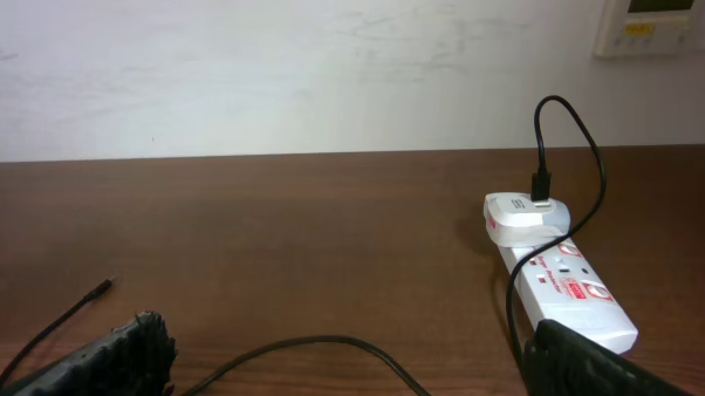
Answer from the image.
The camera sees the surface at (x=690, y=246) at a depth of 384 mm.
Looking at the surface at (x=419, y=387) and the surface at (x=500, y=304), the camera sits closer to the surface at (x=419, y=387).
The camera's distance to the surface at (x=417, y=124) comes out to 602 mm.
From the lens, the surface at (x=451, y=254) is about 389 mm away.
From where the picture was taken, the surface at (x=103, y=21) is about 540 mm away.
